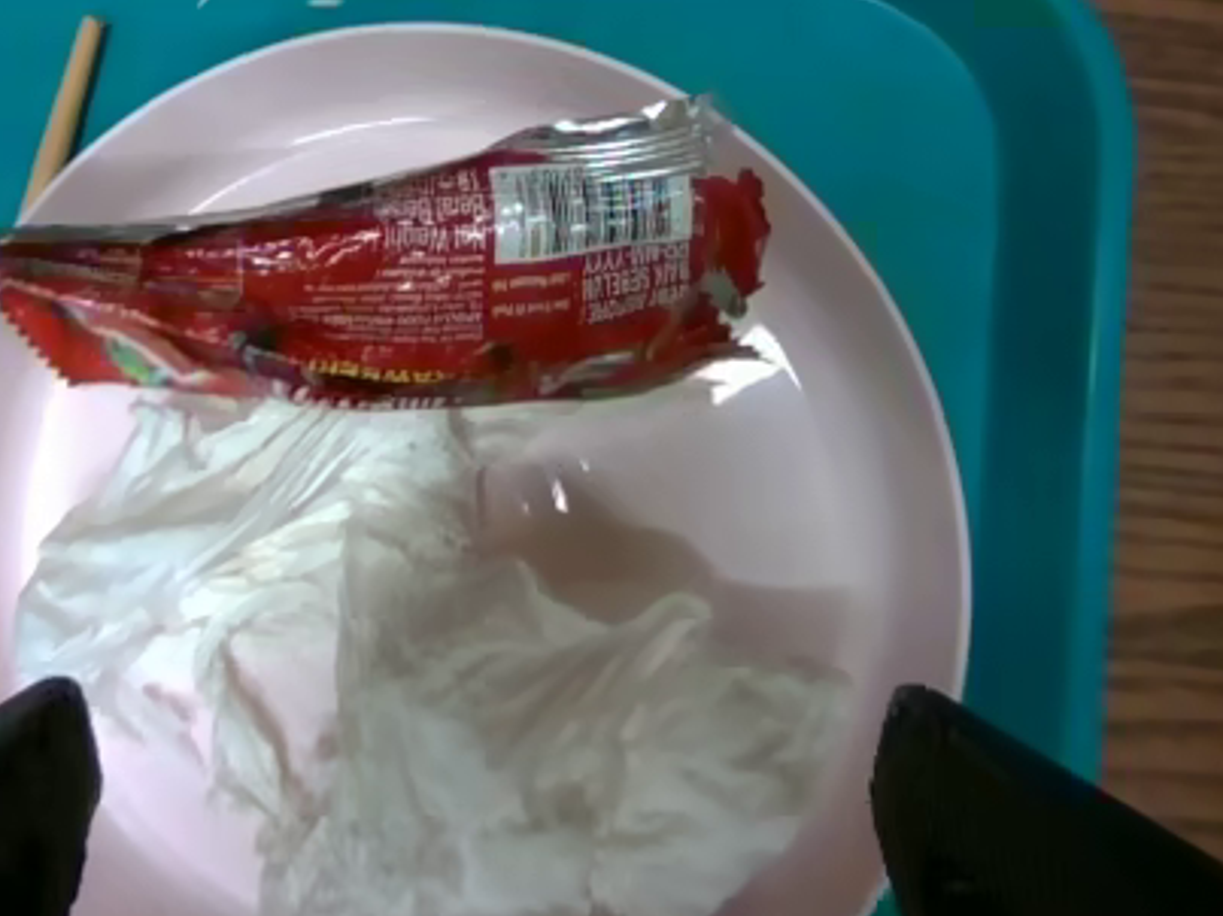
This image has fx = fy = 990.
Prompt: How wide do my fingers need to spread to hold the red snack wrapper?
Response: The red snack wrapper: about 3.6 centimeters.

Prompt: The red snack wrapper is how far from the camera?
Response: Roughly 15.6 centimeters from the viewpoint.

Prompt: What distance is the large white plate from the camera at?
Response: 16.2 centimeters.

